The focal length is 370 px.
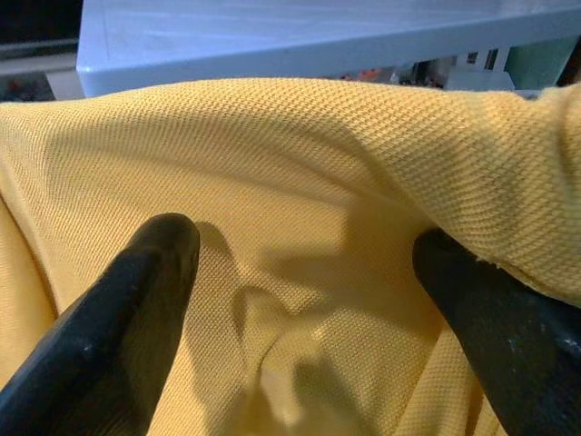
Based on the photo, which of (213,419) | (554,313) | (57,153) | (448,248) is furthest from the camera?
(213,419)

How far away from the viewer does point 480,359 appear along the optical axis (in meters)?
0.07

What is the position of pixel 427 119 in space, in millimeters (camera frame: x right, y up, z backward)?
(22, 16, -60)

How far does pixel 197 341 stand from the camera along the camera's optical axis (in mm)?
119

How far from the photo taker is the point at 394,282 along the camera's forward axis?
0.359 ft

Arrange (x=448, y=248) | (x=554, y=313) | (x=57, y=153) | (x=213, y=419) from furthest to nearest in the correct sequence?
(x=213, y=419) → (x=57, y=153) → (x=448, y=248) → (x=554, y=313)

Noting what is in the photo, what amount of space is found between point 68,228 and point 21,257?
0.03 metres

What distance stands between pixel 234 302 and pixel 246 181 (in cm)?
4.3

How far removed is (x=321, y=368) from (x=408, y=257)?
0.05m

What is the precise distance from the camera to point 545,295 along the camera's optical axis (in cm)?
6.2

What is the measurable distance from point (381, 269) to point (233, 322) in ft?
0.16

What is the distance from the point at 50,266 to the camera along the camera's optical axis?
128 millimetres

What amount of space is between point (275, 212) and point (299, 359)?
0.168ft

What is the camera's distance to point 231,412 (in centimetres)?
12.5

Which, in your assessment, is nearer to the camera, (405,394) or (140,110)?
(140,110)

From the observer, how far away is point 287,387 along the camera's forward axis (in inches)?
4.86

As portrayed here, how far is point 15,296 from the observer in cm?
13.1

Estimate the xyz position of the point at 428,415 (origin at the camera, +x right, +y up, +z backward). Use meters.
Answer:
(0.041, -0.060, -0.111)

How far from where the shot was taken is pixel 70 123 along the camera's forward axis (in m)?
0.10

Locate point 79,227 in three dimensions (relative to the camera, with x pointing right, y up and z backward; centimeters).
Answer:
(-6.7, -0.4, -11.5)

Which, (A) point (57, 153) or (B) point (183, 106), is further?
(A) point (57, 153)

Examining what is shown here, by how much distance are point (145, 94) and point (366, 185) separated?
54 mm

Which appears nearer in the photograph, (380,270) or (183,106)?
(183,106)
